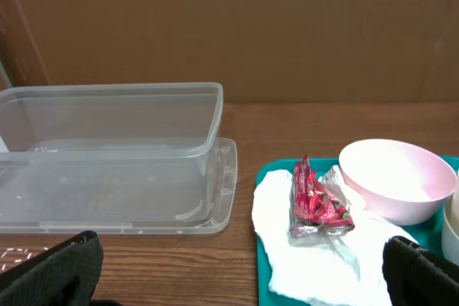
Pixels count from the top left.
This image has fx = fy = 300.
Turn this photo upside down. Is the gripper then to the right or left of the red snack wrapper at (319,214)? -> right
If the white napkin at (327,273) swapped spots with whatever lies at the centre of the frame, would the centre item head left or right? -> right
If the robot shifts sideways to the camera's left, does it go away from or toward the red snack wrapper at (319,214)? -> away from
